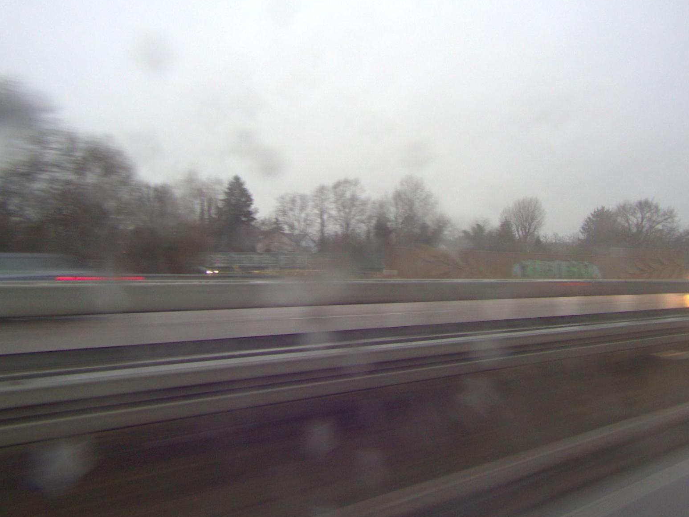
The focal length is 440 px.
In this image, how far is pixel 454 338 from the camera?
13.3 feet

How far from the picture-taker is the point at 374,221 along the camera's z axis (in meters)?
78.8

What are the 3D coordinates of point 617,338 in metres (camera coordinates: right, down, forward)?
(3.32, 0.93, 5.57)

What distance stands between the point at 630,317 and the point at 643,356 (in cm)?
66

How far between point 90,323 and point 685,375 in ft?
22.8

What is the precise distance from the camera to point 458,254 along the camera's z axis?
147ft

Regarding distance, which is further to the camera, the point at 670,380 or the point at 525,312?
the point at 670,380

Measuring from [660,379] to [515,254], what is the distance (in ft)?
148

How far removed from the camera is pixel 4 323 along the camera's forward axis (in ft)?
7.48

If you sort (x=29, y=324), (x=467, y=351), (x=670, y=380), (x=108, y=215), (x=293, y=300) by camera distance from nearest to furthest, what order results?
(x=29, y=324)
(x=293, y=300)
(x=467, y=351)
(x=670, y=380)
(x=108, y=215)

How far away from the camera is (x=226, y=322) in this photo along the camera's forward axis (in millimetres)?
3123

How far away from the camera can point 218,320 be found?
300 centimetres

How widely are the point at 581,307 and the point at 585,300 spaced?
54cm

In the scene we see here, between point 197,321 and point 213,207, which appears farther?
point 213,207

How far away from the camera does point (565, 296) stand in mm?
5384

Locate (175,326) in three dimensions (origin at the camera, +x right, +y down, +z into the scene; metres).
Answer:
(-1.20, 0.46, 3.03)

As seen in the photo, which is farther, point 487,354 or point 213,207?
point 213,207

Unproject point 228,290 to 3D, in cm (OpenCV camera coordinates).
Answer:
(-82, 22, 303)

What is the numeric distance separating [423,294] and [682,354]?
574cm

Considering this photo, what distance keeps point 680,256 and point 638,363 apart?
5553 centimetres

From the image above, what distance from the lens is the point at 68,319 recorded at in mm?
2505

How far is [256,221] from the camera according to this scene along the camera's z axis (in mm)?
73242

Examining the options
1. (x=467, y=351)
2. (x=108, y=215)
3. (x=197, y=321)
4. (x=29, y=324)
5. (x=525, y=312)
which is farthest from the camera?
(x=108, y=215)
